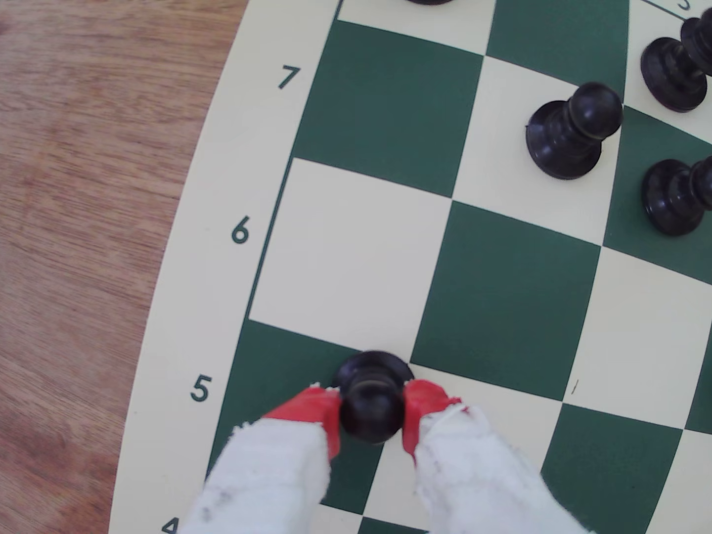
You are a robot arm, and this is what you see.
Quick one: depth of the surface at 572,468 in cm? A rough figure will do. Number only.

13

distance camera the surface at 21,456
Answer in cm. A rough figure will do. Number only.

13

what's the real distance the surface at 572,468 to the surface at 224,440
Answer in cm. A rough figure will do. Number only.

8

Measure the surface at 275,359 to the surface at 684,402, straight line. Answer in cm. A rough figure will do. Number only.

10

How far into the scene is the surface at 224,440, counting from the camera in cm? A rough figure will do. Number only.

13

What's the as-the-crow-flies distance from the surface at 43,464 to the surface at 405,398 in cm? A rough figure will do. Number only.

10

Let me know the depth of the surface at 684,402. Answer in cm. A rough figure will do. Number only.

13

